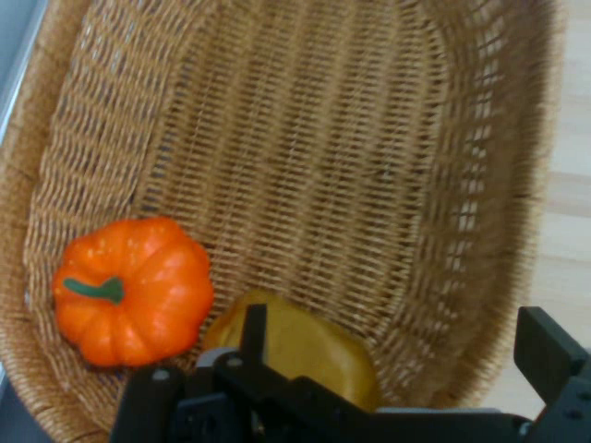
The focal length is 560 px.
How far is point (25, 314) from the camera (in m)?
0.292
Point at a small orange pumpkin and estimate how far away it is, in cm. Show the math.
Position in the image: (134, 287)
Edge pixels: (54, 301), (211, 284)
Span in pixels = √((211 - 54)² + (301 - 284)²) = 158 px
Actual span ≈ 7.9 cm
Depth = focal length · actual span / span in pixels = 560 · 7.9 / 158 = 28.0 cm
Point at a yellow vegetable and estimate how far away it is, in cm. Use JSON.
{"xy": [309, 346], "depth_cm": 26.3}
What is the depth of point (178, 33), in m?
0.362
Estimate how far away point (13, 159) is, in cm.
29.6
